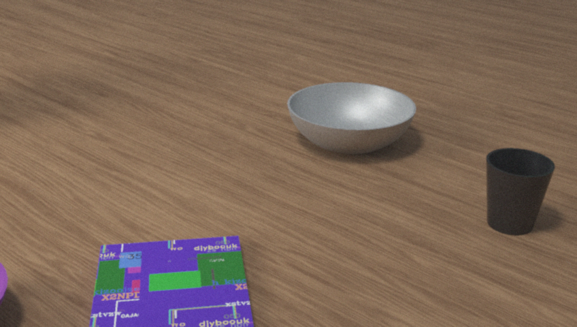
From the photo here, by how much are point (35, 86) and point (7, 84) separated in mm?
51

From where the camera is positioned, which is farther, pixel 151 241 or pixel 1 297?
pixel 151 241

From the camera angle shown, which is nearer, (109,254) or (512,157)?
(109,254)

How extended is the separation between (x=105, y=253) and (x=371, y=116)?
475mm

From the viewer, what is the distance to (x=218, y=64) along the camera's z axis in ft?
4.396

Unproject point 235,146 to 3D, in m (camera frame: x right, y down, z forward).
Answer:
(-0.073, -0.023, 1.021)

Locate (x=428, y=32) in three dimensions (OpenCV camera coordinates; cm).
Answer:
(29.2, -27.4, 154.2)

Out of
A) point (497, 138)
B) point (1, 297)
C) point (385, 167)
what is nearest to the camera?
point (1, 297)

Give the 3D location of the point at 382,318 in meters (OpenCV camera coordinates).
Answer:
(0.087, 0.144, 0.685)

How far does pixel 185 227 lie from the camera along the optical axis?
32.54 inches

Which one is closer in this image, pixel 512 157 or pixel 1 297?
pixel 1 297

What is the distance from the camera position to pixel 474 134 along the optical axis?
1068 millimetres

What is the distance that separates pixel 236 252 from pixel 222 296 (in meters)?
0.075

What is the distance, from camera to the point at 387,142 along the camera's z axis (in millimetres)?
974

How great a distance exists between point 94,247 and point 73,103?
43.4cm

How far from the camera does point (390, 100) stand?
1068 millimetres

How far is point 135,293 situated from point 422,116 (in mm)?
586

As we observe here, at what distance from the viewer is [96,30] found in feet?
5.000

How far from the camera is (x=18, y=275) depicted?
74.0cm

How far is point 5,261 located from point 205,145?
13.40 inches

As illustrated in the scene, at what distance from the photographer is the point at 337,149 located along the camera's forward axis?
0.975 m

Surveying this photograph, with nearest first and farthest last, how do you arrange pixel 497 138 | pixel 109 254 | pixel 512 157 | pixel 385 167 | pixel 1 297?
pixel 1 297 < pixel 109 254 < pixel 512 157 < pixel 385 167 < pixel 497 138

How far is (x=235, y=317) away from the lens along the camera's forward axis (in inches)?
26.21
